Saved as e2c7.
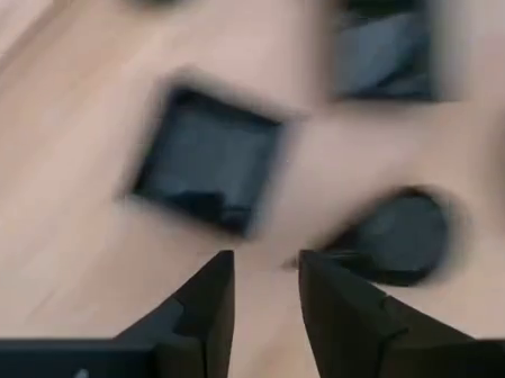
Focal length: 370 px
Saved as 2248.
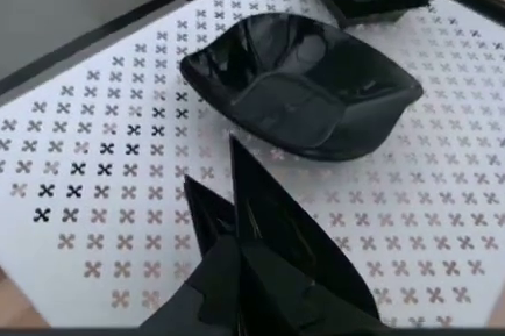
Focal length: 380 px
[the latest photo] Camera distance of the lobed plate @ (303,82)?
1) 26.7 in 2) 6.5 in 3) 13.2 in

2

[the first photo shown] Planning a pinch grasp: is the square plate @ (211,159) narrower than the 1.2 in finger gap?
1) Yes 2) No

2

